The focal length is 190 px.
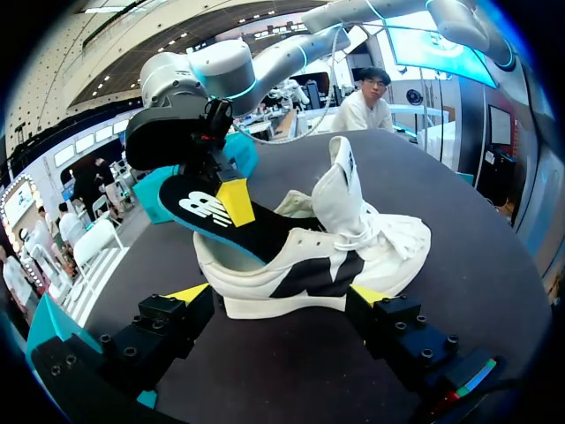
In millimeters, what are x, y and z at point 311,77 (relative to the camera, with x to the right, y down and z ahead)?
(967, -4408, 4664)

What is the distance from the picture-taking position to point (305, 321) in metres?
0.190

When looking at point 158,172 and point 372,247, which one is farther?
point 158,172

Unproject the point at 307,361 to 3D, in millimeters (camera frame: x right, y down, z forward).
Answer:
(28, 151, 150)

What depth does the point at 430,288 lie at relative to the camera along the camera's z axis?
0.551 feet

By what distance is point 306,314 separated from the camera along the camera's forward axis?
198mm

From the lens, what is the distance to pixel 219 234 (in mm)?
136

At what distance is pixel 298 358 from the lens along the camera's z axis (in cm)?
15.5

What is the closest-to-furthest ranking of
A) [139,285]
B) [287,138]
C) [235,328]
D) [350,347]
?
1. [350,347]
2. [235,328]
3. [139,285]
4. [287,138]

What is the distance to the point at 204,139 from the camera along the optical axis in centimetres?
16.3

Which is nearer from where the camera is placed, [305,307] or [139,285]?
[305,307]

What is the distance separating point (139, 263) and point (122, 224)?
3952 millimetres

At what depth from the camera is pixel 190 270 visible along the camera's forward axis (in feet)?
0.990

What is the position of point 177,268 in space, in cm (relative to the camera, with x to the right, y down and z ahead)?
(-20.0, 10.0, 31.4)

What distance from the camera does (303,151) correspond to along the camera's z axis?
0.708 metres

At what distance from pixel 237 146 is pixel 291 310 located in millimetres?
482

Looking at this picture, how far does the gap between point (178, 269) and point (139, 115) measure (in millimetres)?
279

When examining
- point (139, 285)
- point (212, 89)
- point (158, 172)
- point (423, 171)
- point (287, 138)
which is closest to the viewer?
point (212, 89)

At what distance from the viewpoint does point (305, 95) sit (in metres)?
2.861

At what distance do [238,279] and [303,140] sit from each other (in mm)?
835

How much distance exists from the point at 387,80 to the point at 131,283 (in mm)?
1473

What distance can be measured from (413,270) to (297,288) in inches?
4.91

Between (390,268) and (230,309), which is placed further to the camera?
(230,309)
